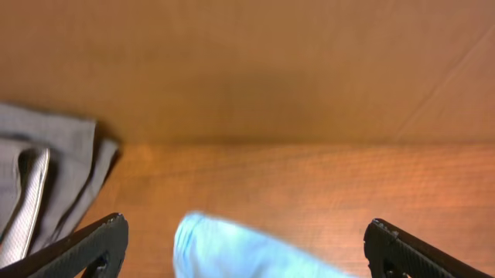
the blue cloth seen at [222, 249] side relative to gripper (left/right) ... left
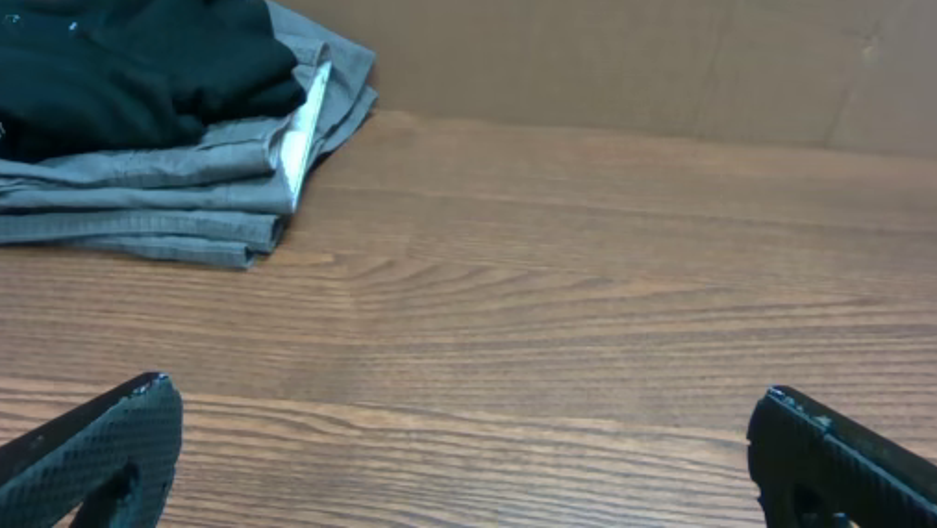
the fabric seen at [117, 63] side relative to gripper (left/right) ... left
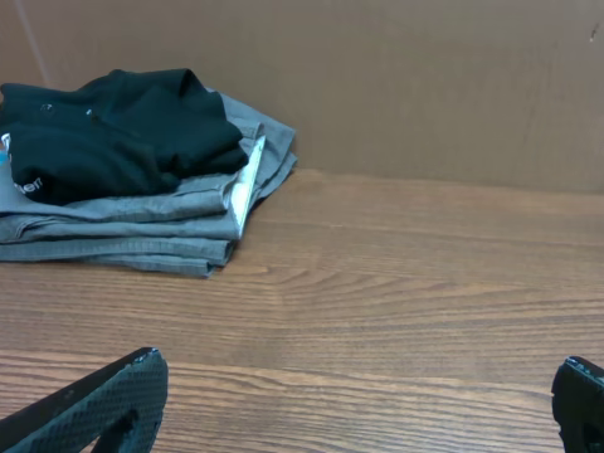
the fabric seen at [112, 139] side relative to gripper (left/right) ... left
